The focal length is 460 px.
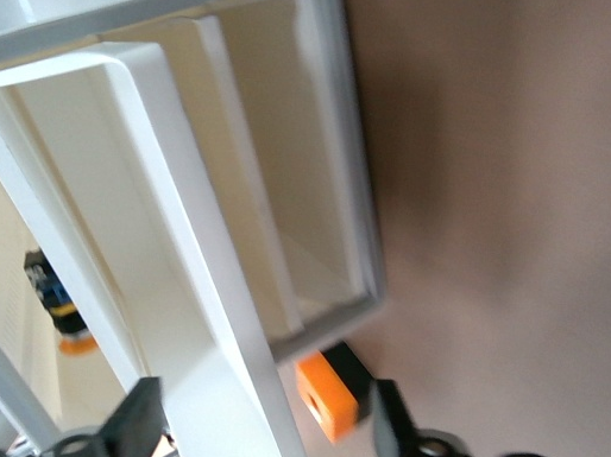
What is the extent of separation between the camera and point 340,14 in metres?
0.309

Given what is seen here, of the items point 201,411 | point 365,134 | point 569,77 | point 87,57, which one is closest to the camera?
point 87,57

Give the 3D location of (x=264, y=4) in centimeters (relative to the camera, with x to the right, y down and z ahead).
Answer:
(-2.7, -14.8, 30.5)

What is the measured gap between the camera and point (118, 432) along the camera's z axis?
0.387ft

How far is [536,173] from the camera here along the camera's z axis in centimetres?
22.6

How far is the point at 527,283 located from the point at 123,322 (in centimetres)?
26.7

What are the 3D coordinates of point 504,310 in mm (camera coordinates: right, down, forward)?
(122, 50, 283)

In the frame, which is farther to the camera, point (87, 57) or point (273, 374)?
point (273, 374)

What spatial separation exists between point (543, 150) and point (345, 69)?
0.155 metres

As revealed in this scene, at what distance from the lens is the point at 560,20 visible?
0.622 ft

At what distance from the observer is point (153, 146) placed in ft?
0.569

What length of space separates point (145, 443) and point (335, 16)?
0.906 ft

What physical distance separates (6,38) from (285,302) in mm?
252

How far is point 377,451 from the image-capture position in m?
0.136

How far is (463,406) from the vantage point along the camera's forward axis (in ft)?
1.203

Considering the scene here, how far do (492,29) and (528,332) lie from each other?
0.558 ft

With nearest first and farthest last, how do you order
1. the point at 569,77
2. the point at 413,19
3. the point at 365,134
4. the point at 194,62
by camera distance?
the point at 569,77 → the point at 413,19 → the point at 194,62 → the point at 365,134

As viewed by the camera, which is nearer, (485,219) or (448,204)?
(485,219)

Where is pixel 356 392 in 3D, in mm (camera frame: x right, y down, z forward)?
(55, 180, 500)

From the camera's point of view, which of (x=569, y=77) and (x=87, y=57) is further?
(x=569, y=77)

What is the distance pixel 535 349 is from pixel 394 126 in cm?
16.4

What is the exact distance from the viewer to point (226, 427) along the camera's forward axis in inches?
11.57

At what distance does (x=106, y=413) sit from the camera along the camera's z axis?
32.7cm
